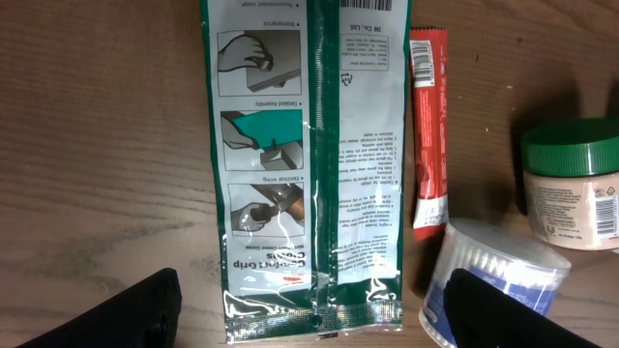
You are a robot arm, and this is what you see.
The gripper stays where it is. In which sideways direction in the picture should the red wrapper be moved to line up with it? Left.
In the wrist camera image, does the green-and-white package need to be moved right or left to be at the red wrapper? Right.
